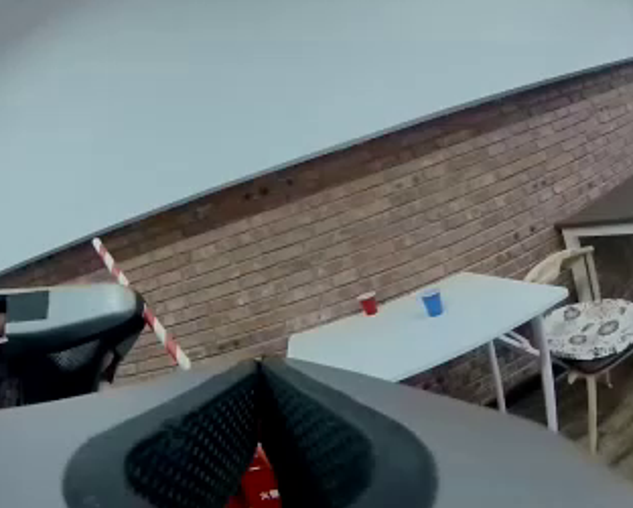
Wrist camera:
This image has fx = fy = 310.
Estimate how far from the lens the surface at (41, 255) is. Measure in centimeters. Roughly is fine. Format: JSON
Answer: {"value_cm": 114}
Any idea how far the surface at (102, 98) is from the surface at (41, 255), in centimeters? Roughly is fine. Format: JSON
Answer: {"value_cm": 84}
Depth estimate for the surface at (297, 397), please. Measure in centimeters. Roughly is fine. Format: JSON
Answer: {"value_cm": 9}
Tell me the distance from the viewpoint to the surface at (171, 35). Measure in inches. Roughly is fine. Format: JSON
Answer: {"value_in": 44}
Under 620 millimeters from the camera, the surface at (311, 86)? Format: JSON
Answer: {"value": false}
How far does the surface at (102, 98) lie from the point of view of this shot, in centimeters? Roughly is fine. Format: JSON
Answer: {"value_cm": 110}
